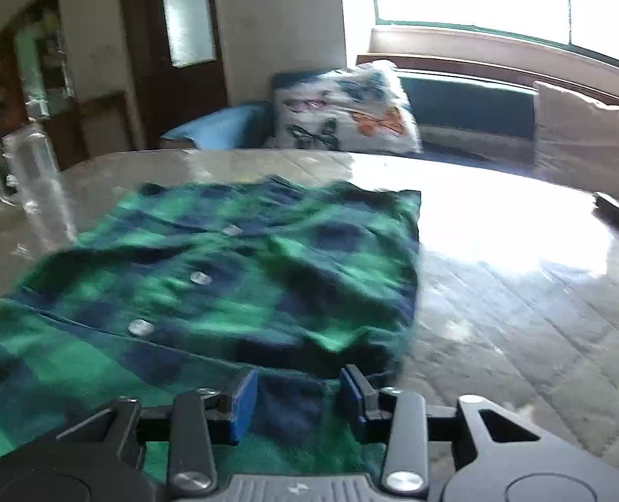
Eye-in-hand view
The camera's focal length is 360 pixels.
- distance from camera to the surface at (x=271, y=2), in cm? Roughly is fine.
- Roughly 174 centimetres.
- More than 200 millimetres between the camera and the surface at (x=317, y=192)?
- yes
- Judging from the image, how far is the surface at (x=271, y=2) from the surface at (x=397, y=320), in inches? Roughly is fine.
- They're about 85 inches apart.
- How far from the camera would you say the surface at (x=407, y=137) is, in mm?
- It's roughly 1505 millimetres from the lens.
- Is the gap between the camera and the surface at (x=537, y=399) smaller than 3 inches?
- no
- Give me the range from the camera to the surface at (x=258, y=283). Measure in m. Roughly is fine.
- It's roughly 0.28 metres from the lens.
